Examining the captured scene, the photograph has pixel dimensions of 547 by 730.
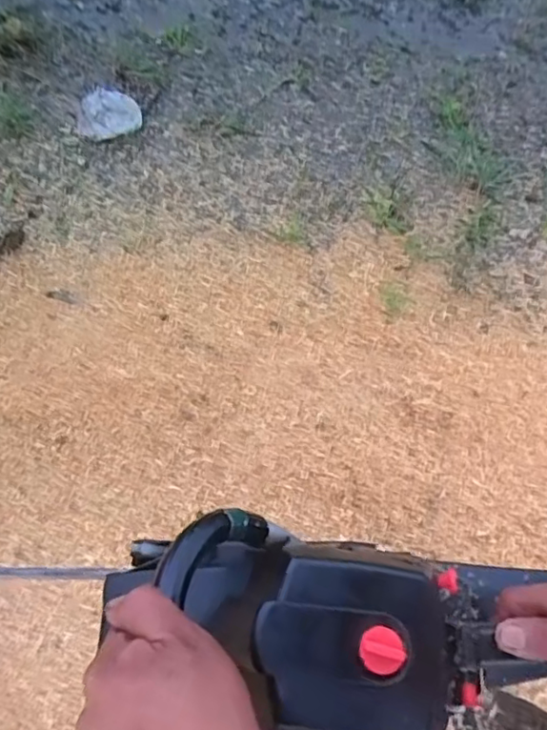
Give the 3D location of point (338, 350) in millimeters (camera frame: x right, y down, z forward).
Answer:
(120, -27, 1058)

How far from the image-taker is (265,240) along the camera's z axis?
1128 millimetres

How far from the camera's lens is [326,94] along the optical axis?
4.442 feet

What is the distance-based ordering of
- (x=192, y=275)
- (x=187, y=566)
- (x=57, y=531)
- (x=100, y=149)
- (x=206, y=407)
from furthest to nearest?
(x=100, y=149) > (x=192, y=275) > (x=206, y=407) > (x=57, y=531) > (x=187, y=566)

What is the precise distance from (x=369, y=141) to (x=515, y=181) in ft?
1.18

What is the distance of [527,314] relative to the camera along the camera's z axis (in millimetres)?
1198

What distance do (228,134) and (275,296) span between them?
41.5 cm

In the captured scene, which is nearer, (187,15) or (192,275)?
(192,275)

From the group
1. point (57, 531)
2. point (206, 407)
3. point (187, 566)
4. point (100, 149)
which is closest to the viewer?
point (187, 566)

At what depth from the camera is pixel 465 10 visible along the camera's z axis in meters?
1.66

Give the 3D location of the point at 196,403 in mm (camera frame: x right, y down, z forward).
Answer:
(-126, 64, 944)

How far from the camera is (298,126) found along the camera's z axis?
1.28 meters

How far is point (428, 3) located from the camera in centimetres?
161.8

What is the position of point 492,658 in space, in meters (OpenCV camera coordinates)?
(0.147, 0.197, 0.385)

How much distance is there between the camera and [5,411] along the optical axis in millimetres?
899

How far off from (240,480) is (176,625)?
0.59 metres

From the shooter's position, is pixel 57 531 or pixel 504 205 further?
pixel 504 205

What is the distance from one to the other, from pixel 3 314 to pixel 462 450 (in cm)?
84.1

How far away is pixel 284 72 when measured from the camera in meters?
1.35

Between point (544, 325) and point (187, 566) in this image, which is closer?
point (187, 566)

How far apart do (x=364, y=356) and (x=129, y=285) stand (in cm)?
45.3

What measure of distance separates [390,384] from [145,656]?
2.656 ft

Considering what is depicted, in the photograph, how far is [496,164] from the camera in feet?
4.41
